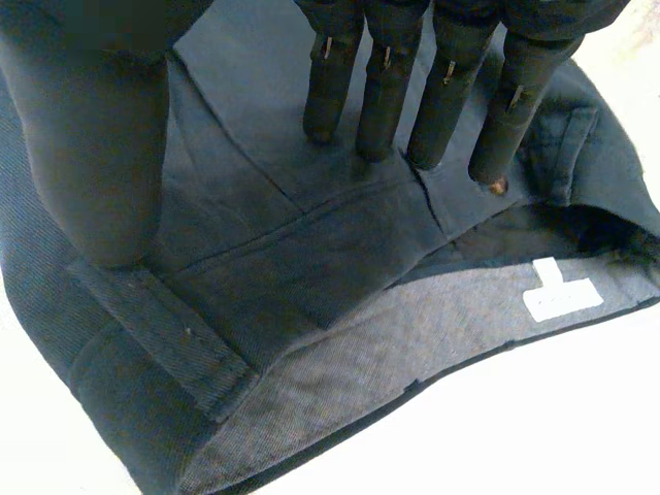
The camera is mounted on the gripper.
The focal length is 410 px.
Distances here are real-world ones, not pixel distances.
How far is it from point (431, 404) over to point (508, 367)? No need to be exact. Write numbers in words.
fifty-three millimetres

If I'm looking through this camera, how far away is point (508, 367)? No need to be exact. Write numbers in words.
two hundred fourteen millimetres

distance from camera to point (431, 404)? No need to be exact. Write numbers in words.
one hundred ninety-two millimetres

